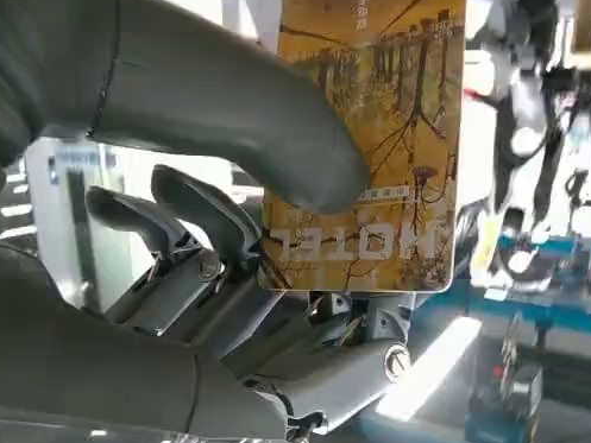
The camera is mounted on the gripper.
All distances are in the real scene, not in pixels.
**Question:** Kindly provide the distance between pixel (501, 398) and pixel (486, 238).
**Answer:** 2.3 ft

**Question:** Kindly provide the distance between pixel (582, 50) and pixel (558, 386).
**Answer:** 7.1 ft

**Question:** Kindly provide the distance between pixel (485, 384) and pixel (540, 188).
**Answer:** 3.2 ft

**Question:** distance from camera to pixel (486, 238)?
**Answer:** 6.6 ft

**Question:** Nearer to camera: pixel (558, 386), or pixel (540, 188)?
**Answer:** Pixel (540, 188)

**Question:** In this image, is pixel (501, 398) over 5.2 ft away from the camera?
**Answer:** Yes

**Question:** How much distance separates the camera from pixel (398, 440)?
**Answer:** 8.1 ft

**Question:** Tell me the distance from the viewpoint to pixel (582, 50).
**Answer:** 7.1 ft

